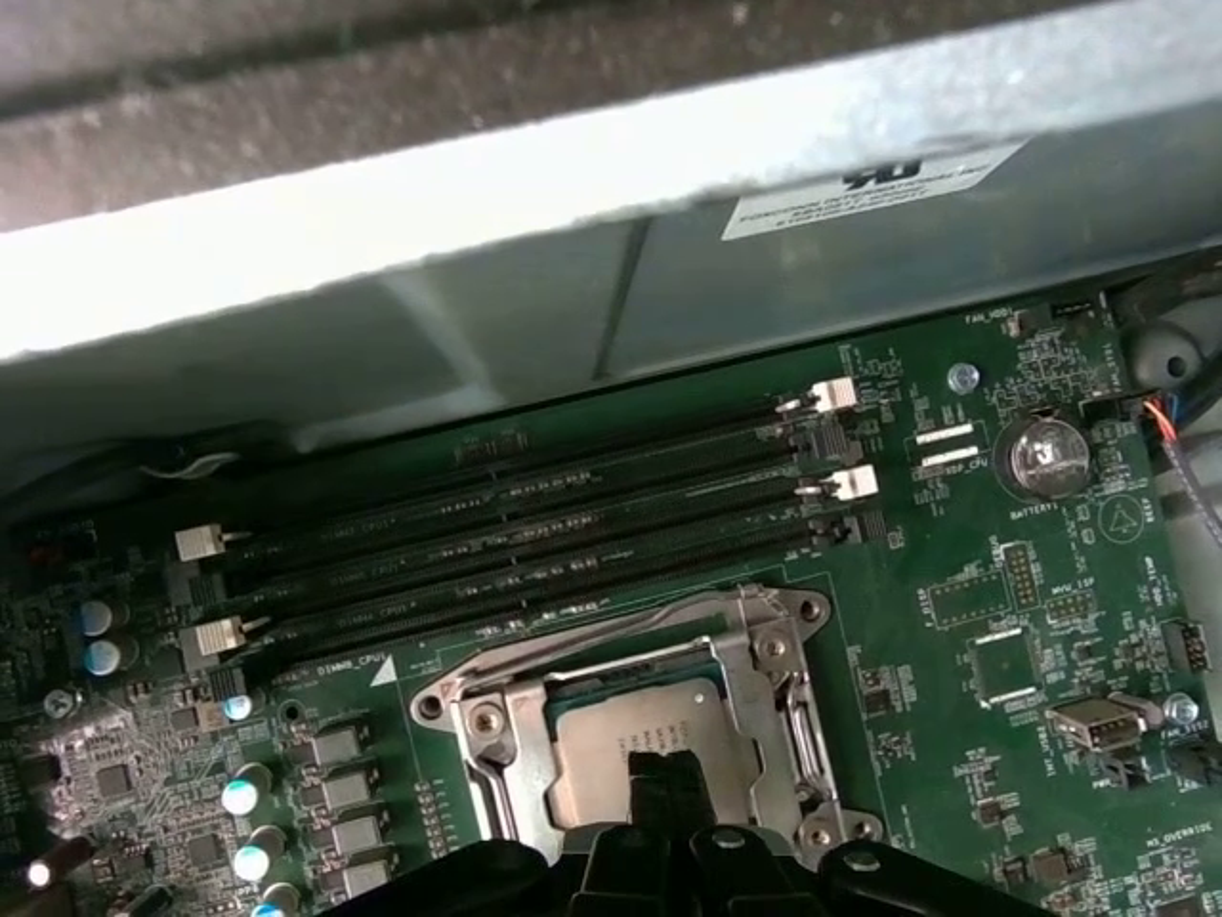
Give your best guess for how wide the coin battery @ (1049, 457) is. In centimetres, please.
~2.1 centimetres
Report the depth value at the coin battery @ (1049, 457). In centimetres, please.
~18.4 centimetres
